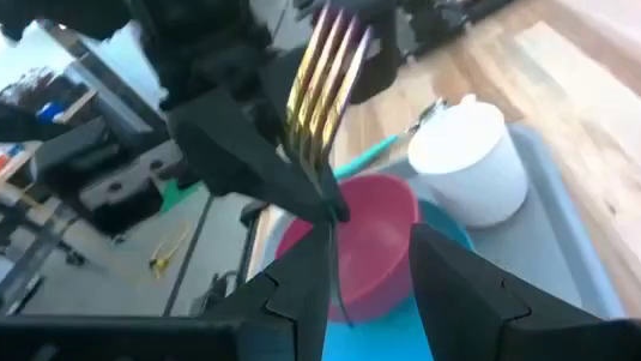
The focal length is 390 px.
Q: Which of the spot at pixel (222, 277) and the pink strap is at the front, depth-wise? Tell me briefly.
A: I don't see a pink strap.
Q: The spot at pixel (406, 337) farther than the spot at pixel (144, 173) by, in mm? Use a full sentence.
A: The range offset of the spot at pixel (406, 337) beyond the spot at pixel (144, 173) is 151 millimetres.
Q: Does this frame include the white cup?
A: yes
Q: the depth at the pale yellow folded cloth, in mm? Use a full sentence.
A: I can't answer that: there isn't a pale yellow folded cloth in the photo.
